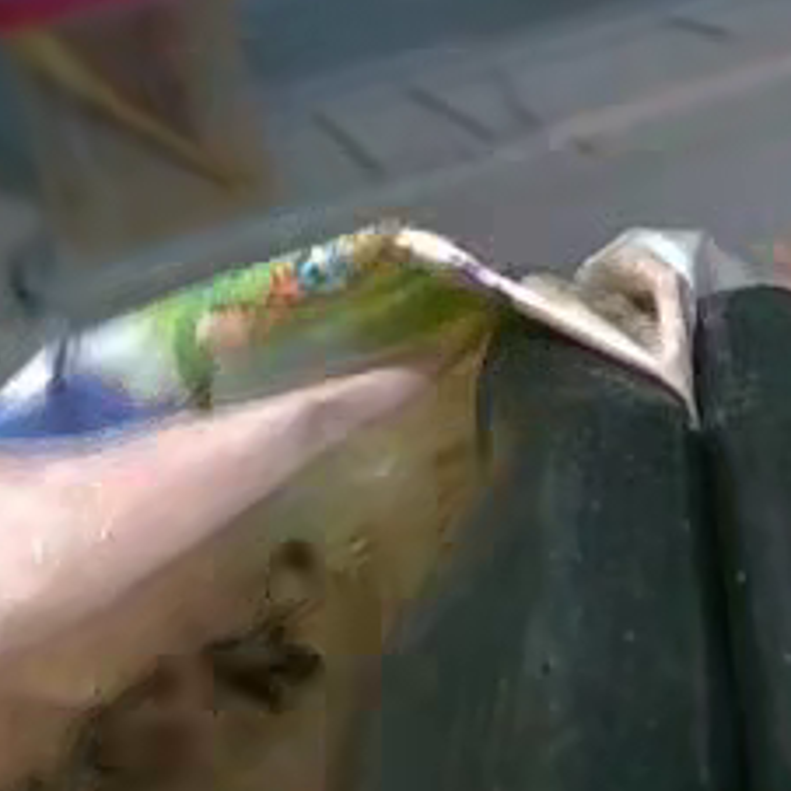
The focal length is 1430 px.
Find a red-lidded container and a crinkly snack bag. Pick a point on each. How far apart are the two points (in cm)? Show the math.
Red-lidded container: at (117, 68), depth ≈ 35.9 cm
Crinkly snack bag: at (131, 526), depth ≈ 8.8 cm
Gap in the image plane ≈ 10.2 cm
Depth gap = 35.9 - 8.8 = 27.1 cm
Straight-line distance = √(gap in the image plane² + depth gap²) = √(10.2² + 27.1²) = 29.0 cm
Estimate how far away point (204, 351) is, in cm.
9.4
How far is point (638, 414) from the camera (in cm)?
7.8
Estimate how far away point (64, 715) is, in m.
0.090
